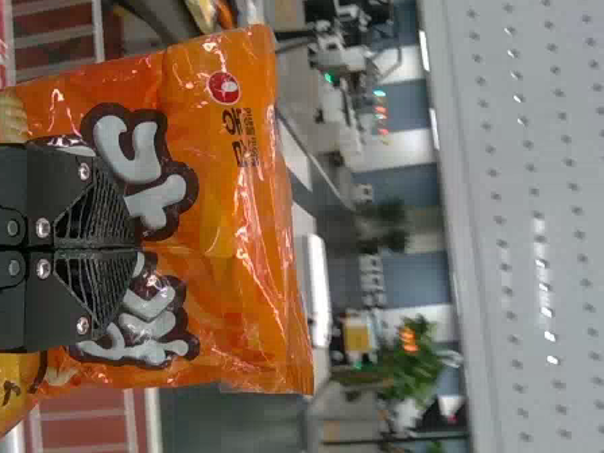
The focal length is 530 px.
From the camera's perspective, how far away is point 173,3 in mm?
1333

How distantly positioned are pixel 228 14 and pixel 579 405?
4.872ft

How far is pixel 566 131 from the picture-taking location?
347mm

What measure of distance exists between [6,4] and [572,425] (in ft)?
1.791

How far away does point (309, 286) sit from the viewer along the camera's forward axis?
3.373 meters

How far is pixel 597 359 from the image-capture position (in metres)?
0.335

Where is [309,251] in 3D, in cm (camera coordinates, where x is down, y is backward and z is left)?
(16.3, -343.8, -4.9)

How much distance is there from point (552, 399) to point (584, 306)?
6.4 centimetres

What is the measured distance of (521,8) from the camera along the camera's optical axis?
35.7 centimetres

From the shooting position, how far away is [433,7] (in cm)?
36.7

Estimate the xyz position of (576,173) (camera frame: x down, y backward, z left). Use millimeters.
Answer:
(-35, -345, -180)

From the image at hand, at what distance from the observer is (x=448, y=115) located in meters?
0.360

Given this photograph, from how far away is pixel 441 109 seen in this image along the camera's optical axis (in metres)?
0.361

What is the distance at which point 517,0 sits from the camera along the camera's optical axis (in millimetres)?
358

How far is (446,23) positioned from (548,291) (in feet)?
0.635

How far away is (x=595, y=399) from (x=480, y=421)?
7.5cm

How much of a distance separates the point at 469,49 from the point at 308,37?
2108 mm

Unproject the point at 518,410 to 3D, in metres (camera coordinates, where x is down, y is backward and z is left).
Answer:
(0.121, -0.338, -0.141)
